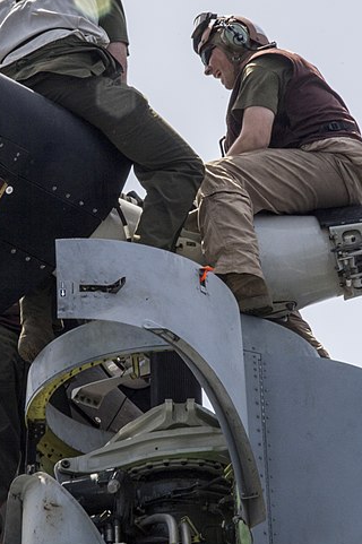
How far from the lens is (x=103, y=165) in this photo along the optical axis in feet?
33.4

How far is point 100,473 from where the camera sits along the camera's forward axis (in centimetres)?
1013

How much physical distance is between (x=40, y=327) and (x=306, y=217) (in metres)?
2.15

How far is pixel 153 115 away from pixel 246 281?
4.49ft

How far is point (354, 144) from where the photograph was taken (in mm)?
11365

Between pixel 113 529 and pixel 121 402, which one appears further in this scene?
pixel 121 402

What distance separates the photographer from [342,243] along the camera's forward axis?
10710 millimetres

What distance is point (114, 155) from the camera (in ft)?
33.7

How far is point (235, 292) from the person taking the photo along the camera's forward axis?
998 centimetres

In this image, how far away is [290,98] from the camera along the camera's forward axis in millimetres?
11545

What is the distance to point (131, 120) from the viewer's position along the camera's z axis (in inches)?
400

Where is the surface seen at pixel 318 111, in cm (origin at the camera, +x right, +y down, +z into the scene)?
(108, -127, 1151)

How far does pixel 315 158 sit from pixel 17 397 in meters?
3.14

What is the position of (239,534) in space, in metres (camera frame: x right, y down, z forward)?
(0.37, 1.67, 9.29)

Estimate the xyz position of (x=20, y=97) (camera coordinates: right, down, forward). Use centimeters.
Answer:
(-108, -118, 987)

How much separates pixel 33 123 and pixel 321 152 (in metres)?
2.51

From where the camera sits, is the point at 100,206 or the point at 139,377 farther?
the point at 139,377

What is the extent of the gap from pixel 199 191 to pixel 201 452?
1.86 metres

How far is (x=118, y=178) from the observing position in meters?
10.3

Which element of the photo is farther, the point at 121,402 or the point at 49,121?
the point at 121,402

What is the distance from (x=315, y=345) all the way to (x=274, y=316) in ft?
4.41
